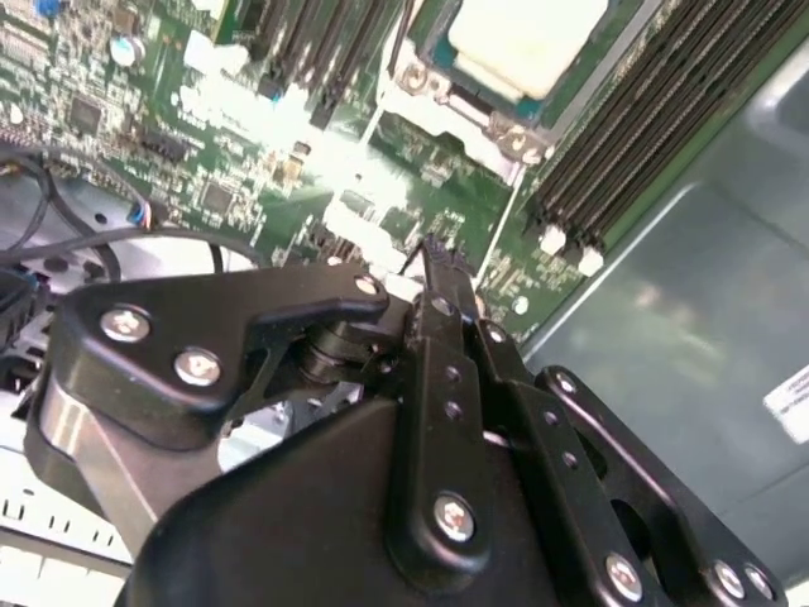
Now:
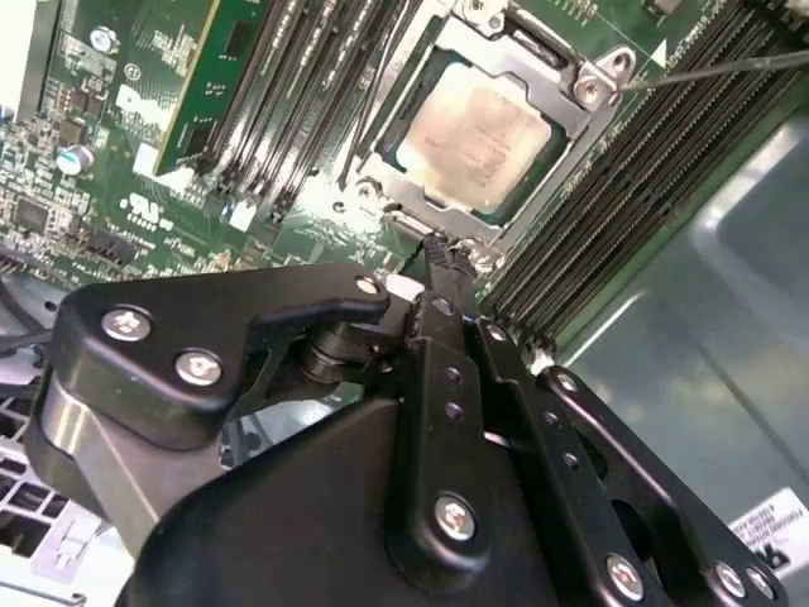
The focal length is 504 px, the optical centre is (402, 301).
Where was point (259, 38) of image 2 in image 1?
out of view
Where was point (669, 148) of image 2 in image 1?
[728, 22]
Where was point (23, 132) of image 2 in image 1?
[76, 24]
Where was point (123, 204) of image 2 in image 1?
[174, 100]
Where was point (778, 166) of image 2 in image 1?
out of view
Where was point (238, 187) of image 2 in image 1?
[288, 76]
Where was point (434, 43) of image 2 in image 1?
out of view
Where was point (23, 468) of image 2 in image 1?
hidden
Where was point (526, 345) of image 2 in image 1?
[574, 240]
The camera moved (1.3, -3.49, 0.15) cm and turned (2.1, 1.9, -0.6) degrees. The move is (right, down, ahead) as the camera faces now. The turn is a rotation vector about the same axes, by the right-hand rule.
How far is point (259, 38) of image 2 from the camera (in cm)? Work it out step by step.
Same point in image 1: out of view, so can't triangulate
Estimated depth ≈ 15.8 cm
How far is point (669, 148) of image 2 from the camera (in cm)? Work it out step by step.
Same point in image 1: (728, 22)
Lens distortion: small
Corrected for the turn = (728, 22) rotated by (-2.1, -1.9, 0.6) degrees = (702, 54)
Shift in y = 54 − 148 = -94 px
Pixels from centre = 54 − 301 = -247 px
Depth = (focal length × move down − pixels from centre × move ahead) / shift = (504 × (-3.49) − (-247) × 0.15) / (-94) = (-1758.96 − (-37.05)) / (-94) = -1721.91 / (-94) = 18.3 cm
